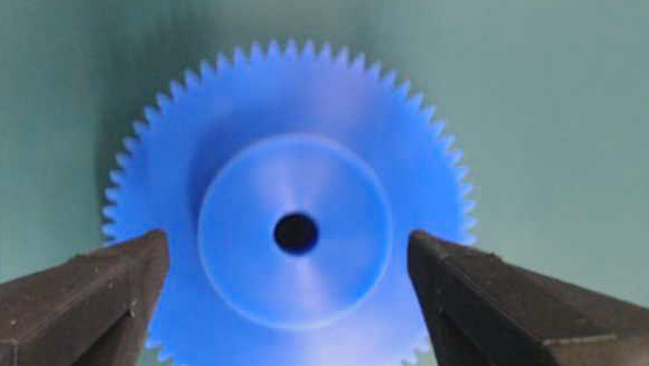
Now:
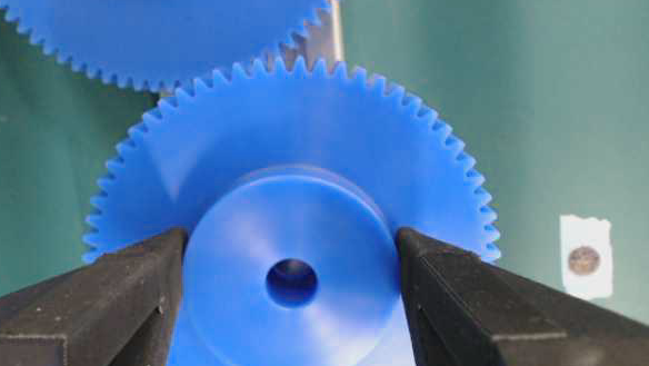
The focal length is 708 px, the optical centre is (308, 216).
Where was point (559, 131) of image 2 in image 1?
[233, 0]
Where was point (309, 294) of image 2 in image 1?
moved
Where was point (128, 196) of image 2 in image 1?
moved
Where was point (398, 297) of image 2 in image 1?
moved
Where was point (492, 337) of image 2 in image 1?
on the gripper
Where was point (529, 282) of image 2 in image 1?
on the gripper
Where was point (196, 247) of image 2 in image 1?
moved
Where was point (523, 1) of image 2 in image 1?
out of view
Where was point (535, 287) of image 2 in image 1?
on the gripper
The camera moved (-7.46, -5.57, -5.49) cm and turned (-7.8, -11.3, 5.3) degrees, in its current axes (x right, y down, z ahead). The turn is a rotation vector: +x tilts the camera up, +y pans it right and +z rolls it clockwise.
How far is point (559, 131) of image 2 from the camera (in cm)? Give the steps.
Match in image 1: (233, 0)
Lens distortion: small
With the camera's turn undone = (233, 0) rotated by (7.8, 11.3, -5.3) degrees = (348, -108)
Parallax in y = -108 - 131 = -239 px
Pixels from centre = -108 - 216 = -324 px
Depth = (focal length * move down - pixels from centre * move ahead) / parallax = (708 * (-5.57) - (-324) * (-5.49)) / (-239) = (-3943.56 - 1778.76) / (-239) = -5722.32 / (-239) = 23.9 cm
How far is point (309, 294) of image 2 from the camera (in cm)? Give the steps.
Match in image 1: it moved, so can't triangulate
Estimated depth ~ 15.7 cm
